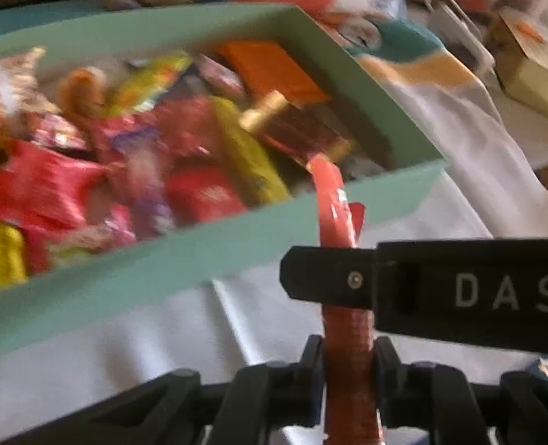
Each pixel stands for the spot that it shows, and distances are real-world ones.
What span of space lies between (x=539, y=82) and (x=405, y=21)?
266mm

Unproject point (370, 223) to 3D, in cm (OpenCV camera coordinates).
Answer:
(6.7, 0.0, 29.3)

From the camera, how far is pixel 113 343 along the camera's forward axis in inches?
8.44

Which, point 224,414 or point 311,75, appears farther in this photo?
point 311,75

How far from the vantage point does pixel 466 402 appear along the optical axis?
0.249ft

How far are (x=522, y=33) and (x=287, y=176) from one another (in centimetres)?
63.8

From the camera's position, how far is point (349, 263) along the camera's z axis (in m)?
0.115

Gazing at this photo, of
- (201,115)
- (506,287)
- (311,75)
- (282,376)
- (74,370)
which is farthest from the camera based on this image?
(311,75)

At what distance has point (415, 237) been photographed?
1.009ft

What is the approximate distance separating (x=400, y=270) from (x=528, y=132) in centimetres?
60.9

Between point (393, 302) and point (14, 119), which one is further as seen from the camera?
point (14, 119)

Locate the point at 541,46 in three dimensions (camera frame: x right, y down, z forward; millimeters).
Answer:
(475, -335, 627)

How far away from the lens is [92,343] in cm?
21.1

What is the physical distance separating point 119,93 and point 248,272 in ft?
0.535

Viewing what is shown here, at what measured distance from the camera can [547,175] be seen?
76.6cm

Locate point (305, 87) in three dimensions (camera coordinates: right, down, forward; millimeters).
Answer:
(24, -115, 351)

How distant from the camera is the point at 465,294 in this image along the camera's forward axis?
2.78 inches

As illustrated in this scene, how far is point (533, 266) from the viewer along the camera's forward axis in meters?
0.060

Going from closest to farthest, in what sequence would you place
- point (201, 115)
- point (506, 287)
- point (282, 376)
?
point (506, 287), point (282, 376), point (201, 115)

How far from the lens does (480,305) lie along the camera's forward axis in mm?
68

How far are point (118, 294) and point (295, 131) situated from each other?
0.165m

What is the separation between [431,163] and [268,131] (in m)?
0.115

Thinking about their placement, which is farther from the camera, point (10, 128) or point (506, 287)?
point (10, 128)
